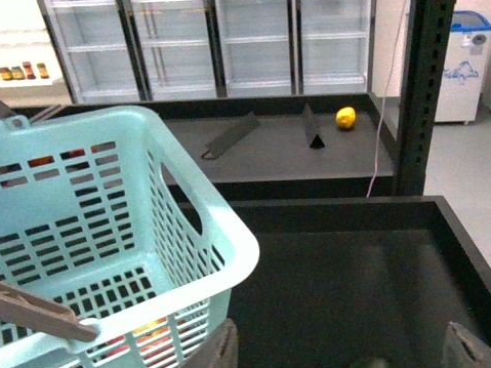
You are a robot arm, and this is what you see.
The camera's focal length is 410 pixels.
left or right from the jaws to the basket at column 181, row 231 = Left.
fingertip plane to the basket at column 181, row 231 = 27.9 cm.
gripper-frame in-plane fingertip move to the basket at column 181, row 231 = 13.1 cm to the left, then 12.0 cm down.
